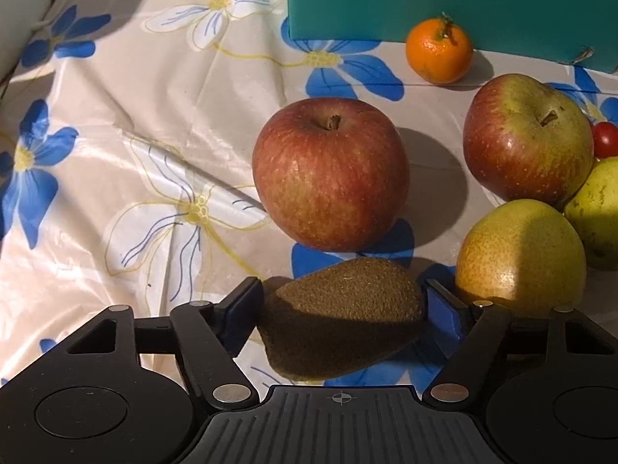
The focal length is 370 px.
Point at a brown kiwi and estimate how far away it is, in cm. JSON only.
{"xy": [342, 318], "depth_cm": 11.6}
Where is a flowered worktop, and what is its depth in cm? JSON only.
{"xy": [142, 147], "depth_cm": 18.4}
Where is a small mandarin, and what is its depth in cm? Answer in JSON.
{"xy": [439, 50], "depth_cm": 19.2}
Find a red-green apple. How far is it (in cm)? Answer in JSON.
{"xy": [529, 140], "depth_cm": 14.1}
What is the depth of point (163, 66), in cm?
21.4
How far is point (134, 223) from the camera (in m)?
0.169
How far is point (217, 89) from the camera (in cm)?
20.6
